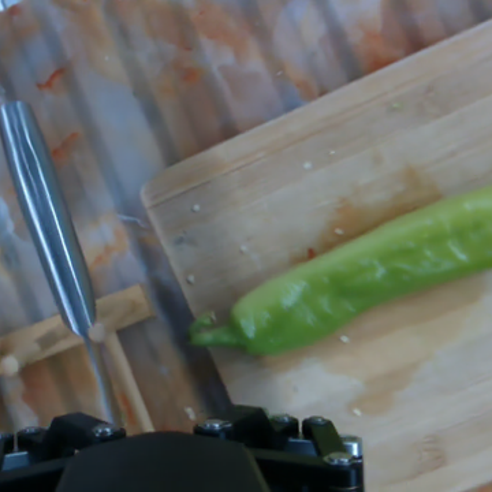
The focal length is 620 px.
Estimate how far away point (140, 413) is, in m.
0.38
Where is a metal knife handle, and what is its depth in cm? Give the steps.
Position in the image: (30, 163)
Opposite edges: (9, 102), (86, 335)
Size in the image = √((86 - 9)² + (335 - 102)²) = 245 px
Real size ≈ 12.0 cm
Distance from the camera = focal length × real size / size in the image = 620 × 12.0 / 245 = 30.4 cm
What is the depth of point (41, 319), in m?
0.40
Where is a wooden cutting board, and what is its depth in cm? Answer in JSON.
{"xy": [455, 376], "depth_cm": 35.0}
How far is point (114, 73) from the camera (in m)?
0.39
